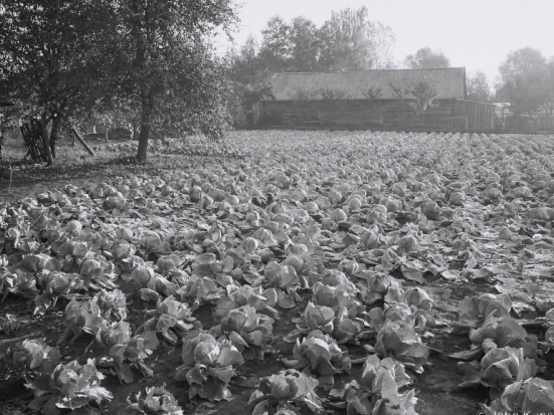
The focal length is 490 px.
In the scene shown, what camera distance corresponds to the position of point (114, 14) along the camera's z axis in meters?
11.9

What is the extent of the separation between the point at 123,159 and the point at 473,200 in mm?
10010

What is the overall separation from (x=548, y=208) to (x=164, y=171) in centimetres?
839

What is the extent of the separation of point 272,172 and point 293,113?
114ft

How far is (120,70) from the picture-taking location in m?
11.9

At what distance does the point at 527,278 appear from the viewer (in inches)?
161

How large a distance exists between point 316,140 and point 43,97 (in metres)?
13.7

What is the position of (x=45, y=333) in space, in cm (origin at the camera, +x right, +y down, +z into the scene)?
(-153, 83, 320)

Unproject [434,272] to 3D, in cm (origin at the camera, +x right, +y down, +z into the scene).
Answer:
(133, 55, 417)

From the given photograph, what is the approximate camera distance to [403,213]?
21.0 ft

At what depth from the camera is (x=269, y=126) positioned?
4108 centimetres

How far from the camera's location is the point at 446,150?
1571 cm

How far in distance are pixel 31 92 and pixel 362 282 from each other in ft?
40.3

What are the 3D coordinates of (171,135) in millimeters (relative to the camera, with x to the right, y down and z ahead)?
(-2894, -1985, 13338)

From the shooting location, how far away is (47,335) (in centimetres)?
317

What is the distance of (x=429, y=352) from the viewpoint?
2887 mm

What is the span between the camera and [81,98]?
1288cm

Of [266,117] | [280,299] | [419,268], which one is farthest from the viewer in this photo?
[266,117]

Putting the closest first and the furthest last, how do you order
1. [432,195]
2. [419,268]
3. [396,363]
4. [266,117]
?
[396,363], [419,268], [432,195], [266,117]

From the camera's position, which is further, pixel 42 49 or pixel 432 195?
pixel 42 49

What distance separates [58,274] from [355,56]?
72.1 meters

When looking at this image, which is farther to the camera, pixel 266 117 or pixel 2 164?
pixel 266 117

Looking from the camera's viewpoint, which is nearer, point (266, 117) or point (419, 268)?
point (419, 268)
